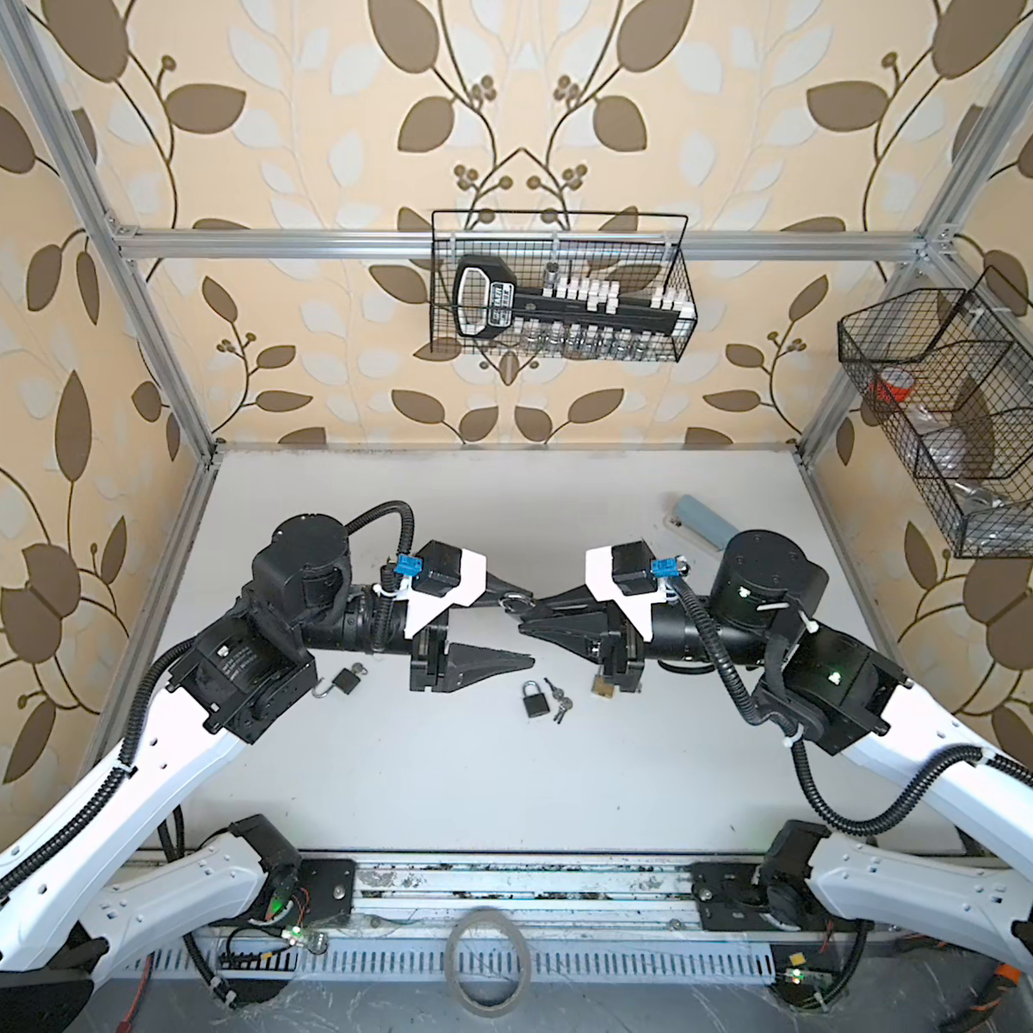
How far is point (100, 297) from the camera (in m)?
0.95
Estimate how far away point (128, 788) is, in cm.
42.0
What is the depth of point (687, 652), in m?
0.52
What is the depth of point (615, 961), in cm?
71.3
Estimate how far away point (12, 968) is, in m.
0.38
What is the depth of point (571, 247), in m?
0.92
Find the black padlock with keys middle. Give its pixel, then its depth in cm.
(535, 705), 89.8 cm
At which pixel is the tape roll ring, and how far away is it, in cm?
(503, 919), 75.1 cm
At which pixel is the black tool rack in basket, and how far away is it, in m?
(488, 303), 0.864 m
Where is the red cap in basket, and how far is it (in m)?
(894, 385), 0.896 m
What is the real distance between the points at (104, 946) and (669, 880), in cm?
60.8
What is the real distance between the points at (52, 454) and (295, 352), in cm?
41.5
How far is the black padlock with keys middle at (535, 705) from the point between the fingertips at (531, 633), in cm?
39.8
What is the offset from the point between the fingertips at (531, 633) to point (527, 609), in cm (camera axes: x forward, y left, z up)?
-0.8, 0.4, 2.2
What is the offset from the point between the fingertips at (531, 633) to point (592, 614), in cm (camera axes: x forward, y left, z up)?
-2.0, -4.8, 1.9
